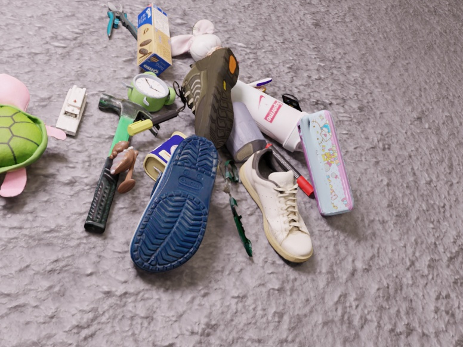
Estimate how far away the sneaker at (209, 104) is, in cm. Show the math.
Opposite edges: (227, 47), (215, 147)
Real size across the view: about 20.7 cm
Size in pixels = sqrt((227 - 215)^2 + (147 - 47)^2) = 101 px
Focal length: about 550 px
Distance = focal length * real size / size in pixels = 550 * 20.7 / 101 = 112.7 cm
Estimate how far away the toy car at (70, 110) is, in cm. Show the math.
Opposite edges: (83, 87), (67, 134)
Real size across the view: about 9.4 cm
Size in pixels = sqrt((83 - 67)^2 + (134 - 87)^2) = 50 px
Distance = focal length * real size / size in pixels = 550 * 9.4 / 50 = 103.4 cm
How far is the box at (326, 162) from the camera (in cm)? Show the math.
Opposite edges: (311, 113), (338, 214)
Real size across the view: about 21.7 cm
Size in pixels = sqrt((338 - 311)^2 + (214 - 113)^2) = 105 px
Distance = focal length * real size / size in pixels = 550 * 21.7 / 105 = 113.7 cm
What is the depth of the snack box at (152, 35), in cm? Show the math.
Opposite edges: (154, 4), (154, 72)
Real size across the view: about 16.2 cm
Size in pixels = 72 - 4 = 68 px
Distance = focal length * real size / size in pixels = 550 * 16.2 / 68 = 131.0 cm
